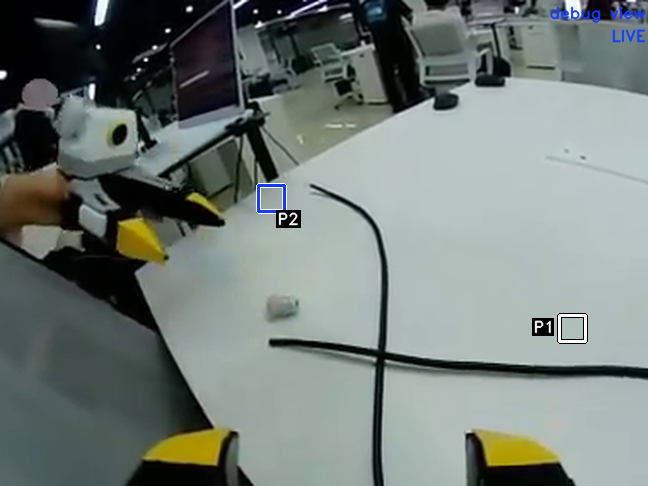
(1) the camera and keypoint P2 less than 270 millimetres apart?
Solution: nope
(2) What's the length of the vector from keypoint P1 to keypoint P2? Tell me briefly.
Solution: Going straight from keypoint P1 to keypoint P2 covers 532 millimetres.
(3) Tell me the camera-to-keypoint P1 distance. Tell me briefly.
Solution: Relative to the camera, keypoint P1 sits at a depth of 235 millimetres.
